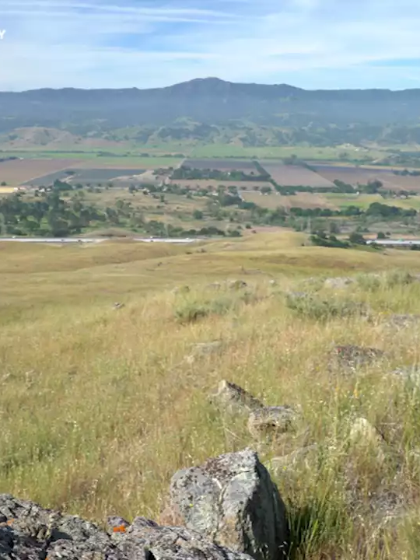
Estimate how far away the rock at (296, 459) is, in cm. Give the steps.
Endpoints: (268, 467), (316, 455)
Real size: about 36.1 cm
Apparent size = sqrt((316 - 268)^2 + (467 - 455)^2) = 49 px
Focal length: about 590 px
Distance = focal length * real size / apparent size = 590 * 36.1 / 49 = 434.7 cm
